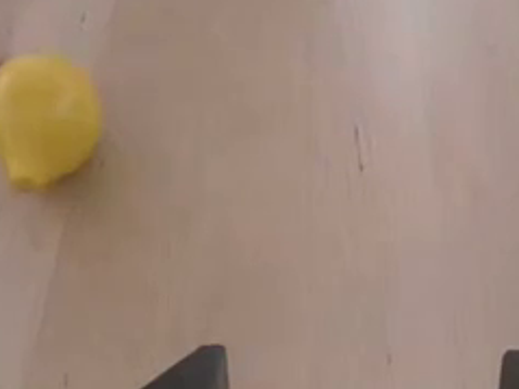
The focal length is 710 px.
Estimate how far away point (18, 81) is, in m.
0.257
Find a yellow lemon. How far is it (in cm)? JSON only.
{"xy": [40, 107], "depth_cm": 25.5}
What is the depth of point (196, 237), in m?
0.261
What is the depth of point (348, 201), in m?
0.263
